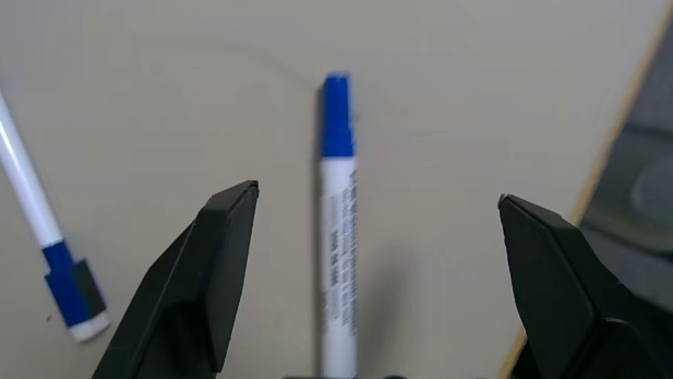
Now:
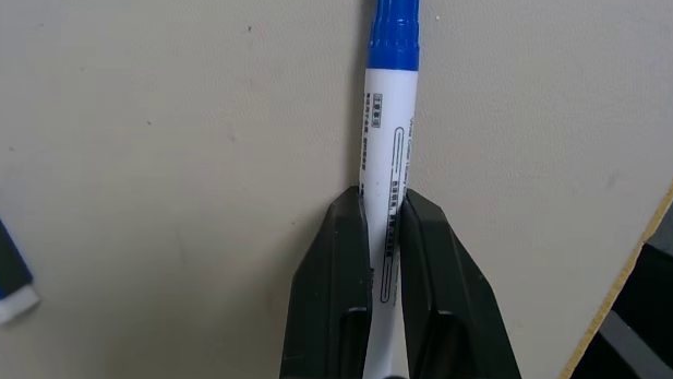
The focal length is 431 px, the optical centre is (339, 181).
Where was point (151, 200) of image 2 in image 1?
hidden
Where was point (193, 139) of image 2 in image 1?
hidden
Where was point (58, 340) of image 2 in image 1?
hidden
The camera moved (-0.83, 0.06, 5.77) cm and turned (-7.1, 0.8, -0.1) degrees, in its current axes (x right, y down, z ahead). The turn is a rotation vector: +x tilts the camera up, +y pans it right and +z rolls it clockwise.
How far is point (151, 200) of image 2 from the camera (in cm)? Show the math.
Match in image 1: hidden, so can't triangulate
Estimated depth ≈ 13.0 cm
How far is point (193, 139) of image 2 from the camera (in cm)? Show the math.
Match in image 1: hidden, so can't triangulate
Estimated depth ≈ 12.6 cm
